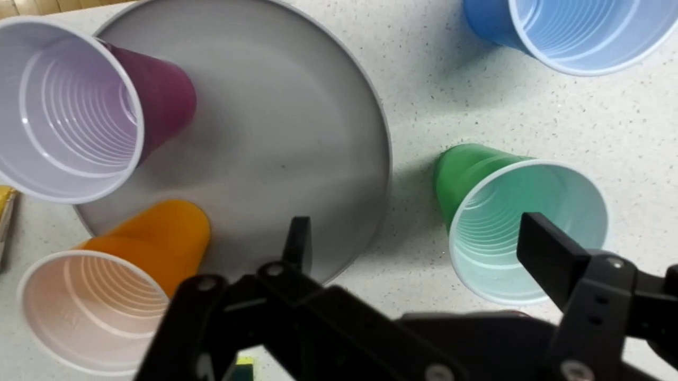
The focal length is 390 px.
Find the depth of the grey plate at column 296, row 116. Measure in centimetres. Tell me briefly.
The camera sees the grey plate at column 296, row 116 at a depth of 31.0 centimeters.
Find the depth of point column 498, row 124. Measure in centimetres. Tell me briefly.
The camera sees point column 498, row 124 at a depth of 31.6 centimeters.
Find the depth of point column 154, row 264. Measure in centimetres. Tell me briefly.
The camera sees point column 154, row 264 at a depth of 23.8 centimeters.
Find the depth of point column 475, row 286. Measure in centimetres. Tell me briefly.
The camera sees point column 475, row 286 at a depth of 23.3 centimeters.
